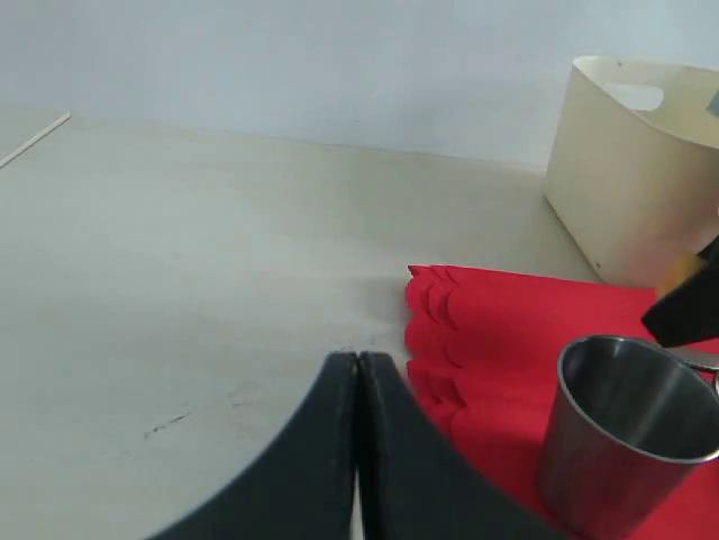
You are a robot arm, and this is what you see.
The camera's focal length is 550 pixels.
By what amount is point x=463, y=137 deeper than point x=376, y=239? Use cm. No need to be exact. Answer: ~17 cm
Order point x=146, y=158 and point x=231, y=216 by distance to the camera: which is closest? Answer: point x=231, y=216
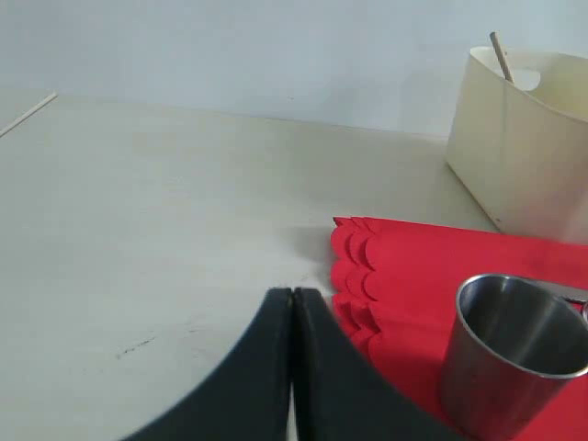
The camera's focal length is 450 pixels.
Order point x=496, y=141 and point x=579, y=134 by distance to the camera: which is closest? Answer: point x=579, y=134
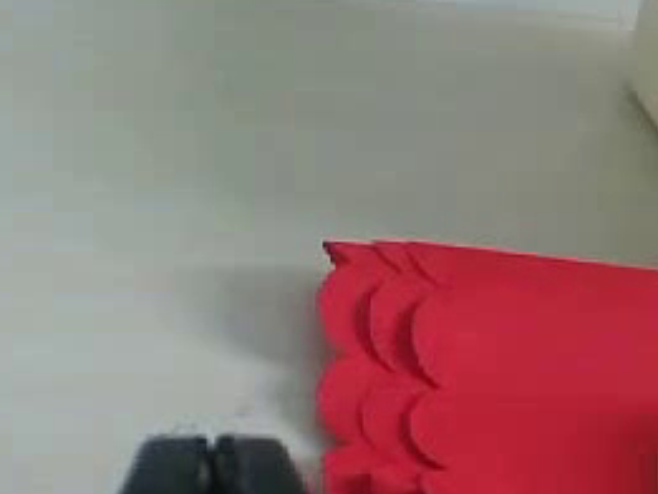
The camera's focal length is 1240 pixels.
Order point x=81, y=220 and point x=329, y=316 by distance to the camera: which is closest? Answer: point x=329, y=316
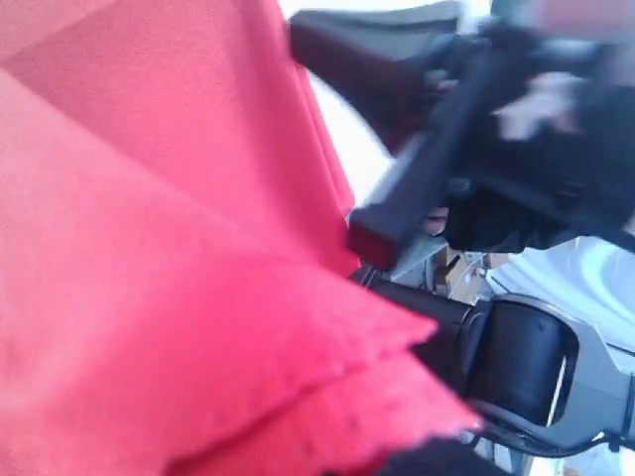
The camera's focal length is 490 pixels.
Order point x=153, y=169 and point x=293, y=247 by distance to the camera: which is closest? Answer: point x=153, y=169
